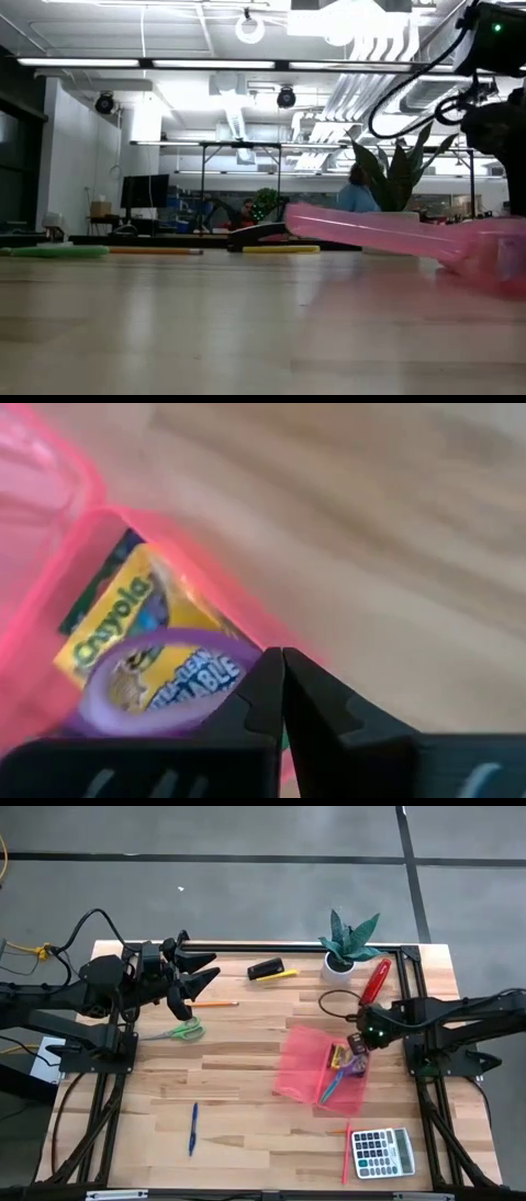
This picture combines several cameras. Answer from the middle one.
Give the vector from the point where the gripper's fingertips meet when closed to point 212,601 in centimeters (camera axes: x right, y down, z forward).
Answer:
(-3.1, -1.8, 5.4)

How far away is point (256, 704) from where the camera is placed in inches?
2.69

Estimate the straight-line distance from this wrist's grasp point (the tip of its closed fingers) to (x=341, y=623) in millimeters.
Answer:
56

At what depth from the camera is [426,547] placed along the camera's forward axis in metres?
0.144

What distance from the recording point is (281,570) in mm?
158

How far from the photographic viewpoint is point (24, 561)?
0.188 metres

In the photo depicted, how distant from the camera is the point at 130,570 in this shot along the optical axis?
0.166 meters

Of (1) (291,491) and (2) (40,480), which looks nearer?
(1) (291,491)

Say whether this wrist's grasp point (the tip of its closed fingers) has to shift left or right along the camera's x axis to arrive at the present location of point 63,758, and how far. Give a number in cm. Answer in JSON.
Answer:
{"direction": "left", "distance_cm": 2.6}

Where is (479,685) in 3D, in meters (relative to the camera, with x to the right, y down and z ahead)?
(0.090, 0.035, 0.149)

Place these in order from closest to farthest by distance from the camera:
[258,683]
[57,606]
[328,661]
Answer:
[258,683], [328,661], [57,606]

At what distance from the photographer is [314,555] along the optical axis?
0.154 metres

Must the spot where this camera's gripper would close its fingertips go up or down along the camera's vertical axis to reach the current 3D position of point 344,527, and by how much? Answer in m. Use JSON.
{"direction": "up", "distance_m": 0.049}

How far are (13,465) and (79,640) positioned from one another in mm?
98

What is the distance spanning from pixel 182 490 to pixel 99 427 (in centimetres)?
5.2

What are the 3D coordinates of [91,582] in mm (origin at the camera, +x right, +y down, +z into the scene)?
(-88, -9, 179)

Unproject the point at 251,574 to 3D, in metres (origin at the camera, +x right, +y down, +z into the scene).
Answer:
(-0.005, -0.012, 0.162)

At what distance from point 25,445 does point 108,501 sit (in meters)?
0.055

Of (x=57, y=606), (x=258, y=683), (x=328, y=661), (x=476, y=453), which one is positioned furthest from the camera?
(x=57, y=606)

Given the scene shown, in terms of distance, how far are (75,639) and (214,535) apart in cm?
9.3

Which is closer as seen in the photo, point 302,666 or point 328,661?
point 302,666

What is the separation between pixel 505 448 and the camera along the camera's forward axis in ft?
0.434

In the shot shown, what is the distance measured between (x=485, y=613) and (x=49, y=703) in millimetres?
227

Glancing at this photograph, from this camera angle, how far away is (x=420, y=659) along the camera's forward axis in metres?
0.153

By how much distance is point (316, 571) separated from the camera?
15.5cm

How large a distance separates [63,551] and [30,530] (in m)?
0.023
